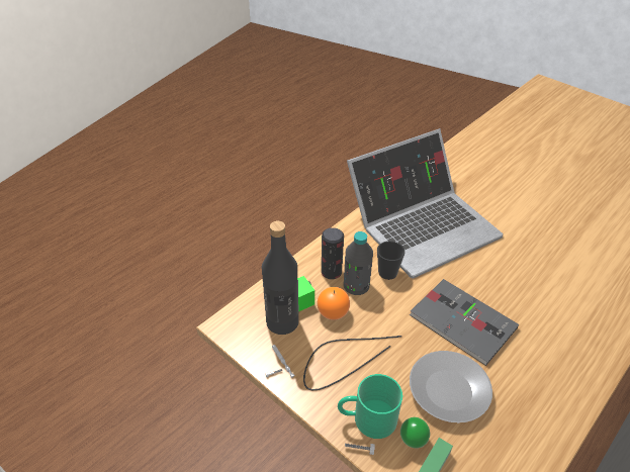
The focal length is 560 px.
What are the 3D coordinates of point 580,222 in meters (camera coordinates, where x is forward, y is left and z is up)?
(1.569, -0.741, 0.037)

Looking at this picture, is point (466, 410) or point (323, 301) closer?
point (466, 410)

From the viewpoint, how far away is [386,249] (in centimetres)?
140.7

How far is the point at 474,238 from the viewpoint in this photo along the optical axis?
150.4cm

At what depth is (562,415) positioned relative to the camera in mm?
1141

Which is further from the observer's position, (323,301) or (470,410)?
(323,301)

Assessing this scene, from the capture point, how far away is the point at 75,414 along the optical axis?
6.816ft

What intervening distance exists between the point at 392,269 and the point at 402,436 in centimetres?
42.8

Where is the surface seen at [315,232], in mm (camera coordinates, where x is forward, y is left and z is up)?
(2804, 0, 15)

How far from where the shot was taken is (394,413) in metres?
1.054

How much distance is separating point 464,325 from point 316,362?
35.1 centimetres

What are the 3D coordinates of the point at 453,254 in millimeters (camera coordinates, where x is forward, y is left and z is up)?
(1459, -359, -47)

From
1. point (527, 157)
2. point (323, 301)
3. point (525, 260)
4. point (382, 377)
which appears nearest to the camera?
point (382, 377)

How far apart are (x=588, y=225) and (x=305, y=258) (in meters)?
0.791

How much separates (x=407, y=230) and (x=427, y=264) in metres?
0.130

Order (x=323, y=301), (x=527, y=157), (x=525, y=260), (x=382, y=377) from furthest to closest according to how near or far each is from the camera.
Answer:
(x=527, y=157), (x=525, y=260), (x=323, y=301), (x=382, y=377)

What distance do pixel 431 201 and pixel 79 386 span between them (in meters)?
1.517

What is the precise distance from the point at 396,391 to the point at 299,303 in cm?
32.7

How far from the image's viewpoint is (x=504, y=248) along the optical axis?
1494 millimetres

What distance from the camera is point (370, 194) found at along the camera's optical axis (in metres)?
1.525

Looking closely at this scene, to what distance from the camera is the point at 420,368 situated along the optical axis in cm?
120.1

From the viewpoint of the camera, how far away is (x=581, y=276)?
142.1 cm

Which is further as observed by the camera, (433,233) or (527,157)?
(527,157)
